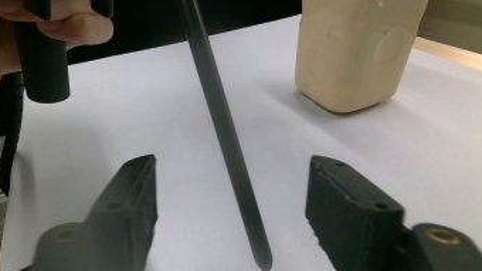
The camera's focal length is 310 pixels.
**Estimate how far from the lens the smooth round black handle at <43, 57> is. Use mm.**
169 mm

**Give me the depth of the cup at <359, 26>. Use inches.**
9.6 in

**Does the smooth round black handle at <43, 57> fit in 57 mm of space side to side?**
yes

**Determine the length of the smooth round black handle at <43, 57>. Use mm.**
39 mm

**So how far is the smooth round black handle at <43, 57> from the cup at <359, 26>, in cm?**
23.0 cm

